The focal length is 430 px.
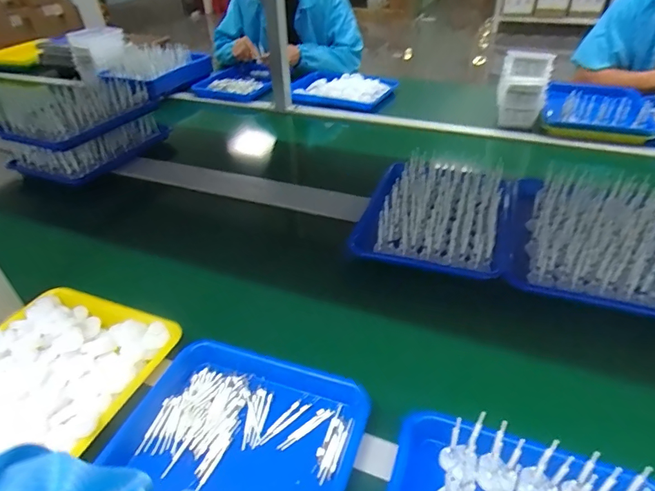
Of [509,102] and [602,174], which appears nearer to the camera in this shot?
[602,174]

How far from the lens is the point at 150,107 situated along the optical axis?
1042mm

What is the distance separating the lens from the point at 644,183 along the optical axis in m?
0.745

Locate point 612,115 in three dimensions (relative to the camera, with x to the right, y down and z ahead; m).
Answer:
(0.682, -0.311, 1.035)

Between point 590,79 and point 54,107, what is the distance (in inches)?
60.47

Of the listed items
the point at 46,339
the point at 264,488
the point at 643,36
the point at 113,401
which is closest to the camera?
the point at 264,488

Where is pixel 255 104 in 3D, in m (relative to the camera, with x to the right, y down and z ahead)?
(-0.212, -0.416, 1.275)

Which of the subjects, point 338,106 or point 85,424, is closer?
point 85,424

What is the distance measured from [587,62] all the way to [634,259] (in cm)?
101.4

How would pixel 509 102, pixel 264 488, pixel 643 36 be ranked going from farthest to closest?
pixel 643 36 → pixel 509 102 → pixel 264 488

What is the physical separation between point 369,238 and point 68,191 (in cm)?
68.8

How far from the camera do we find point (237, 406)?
1.639ft

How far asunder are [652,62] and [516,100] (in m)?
0.532

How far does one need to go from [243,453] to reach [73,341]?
0.269 metres

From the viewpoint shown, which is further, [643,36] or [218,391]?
[643,36]

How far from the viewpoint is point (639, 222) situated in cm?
68.2

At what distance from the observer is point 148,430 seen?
477 mm

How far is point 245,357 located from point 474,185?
51.5 centimetres

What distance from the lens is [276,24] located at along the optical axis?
1175 mm

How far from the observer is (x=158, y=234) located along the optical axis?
1.081 meters

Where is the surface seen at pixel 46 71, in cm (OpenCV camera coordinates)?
(-85.0, -52.5, 130.4)

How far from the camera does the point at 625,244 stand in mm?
653

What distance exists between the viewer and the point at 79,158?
88.6 cm
